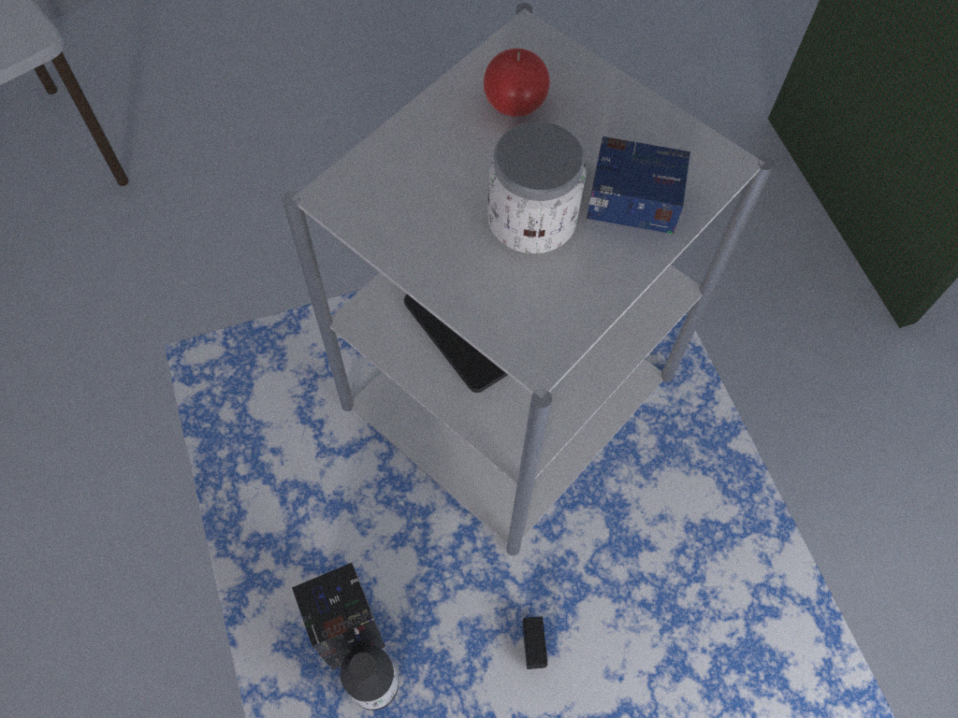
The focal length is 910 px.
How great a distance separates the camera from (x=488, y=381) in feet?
3.520

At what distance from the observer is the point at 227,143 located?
2342 mm

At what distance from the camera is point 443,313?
83.9 centimetres

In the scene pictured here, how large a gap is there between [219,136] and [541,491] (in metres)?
1.516

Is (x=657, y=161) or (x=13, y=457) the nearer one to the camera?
(x=657, y=161)

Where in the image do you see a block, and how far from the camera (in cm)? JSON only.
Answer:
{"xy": [534, 642], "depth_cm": 115.9}

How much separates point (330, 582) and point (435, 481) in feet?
0.916

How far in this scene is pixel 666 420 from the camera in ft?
4.392

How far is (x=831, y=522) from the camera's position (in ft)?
6.286

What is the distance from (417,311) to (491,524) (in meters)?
0.333

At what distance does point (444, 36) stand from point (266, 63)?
0.492m

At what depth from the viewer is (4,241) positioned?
2195 mm

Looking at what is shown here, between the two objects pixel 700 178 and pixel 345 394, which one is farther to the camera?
pixel 345 394

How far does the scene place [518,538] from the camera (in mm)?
1171

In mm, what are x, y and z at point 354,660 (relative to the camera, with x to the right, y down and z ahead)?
(-141, 340, 1030)

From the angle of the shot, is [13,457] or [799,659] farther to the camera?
[13,457]

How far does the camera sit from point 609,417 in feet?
4.374

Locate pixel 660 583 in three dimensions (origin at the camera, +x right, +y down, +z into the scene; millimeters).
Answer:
(245, 303, 1230)
